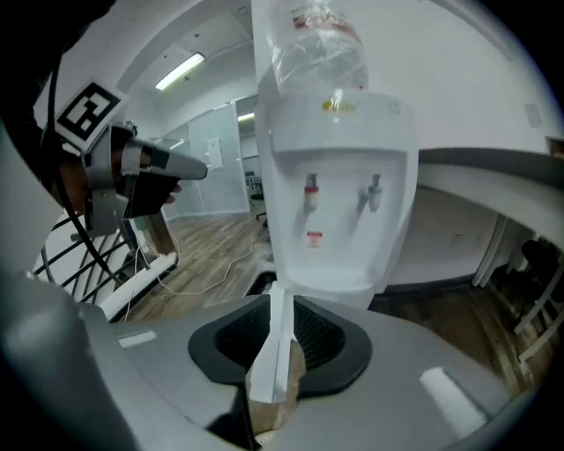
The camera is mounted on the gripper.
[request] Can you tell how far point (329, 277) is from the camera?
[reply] 30.3 cm
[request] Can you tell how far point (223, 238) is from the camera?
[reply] 171.2 cm
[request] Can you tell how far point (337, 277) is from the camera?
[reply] 29.7 cm
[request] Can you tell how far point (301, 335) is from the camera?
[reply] 8.8 cm
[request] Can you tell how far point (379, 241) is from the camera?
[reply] 25.8 cm
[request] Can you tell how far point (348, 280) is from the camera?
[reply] 28.4 cm
